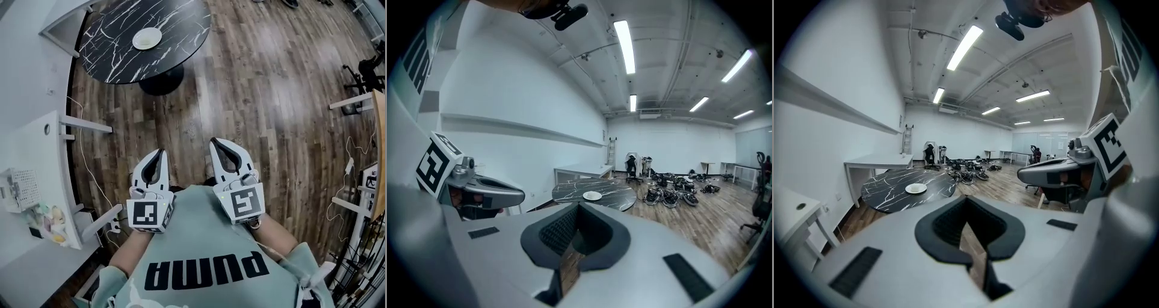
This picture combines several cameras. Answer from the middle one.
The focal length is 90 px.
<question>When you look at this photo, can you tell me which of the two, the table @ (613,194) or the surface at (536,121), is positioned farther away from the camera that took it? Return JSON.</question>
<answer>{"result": "surface at (536,121)"}</answer>
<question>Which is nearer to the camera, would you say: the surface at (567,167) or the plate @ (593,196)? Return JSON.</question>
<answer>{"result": "plate @ (593,196)"}</answer>
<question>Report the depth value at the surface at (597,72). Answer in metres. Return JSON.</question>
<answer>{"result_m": 2.04}</answer>
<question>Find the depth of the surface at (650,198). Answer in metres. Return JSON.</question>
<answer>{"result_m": 1.65}</answer>
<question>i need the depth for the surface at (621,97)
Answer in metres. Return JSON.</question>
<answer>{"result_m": 3.16}</answer>
